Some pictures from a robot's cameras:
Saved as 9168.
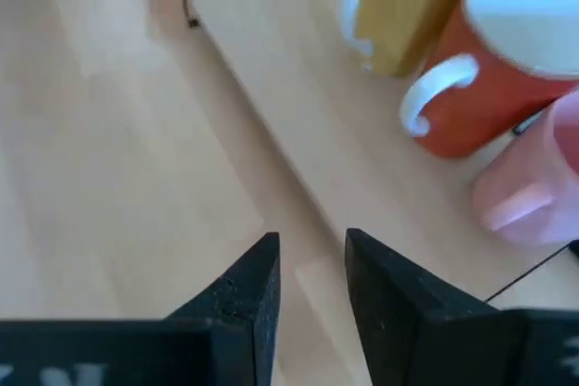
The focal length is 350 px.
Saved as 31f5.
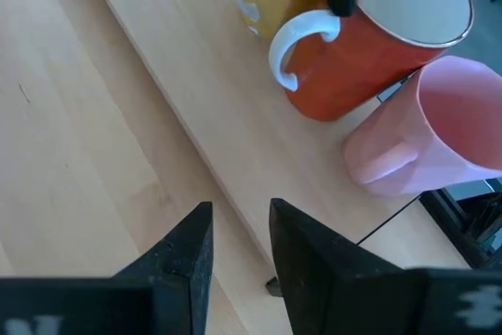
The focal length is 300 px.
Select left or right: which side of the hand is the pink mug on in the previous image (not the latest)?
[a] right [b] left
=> a
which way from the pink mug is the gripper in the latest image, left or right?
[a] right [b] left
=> b
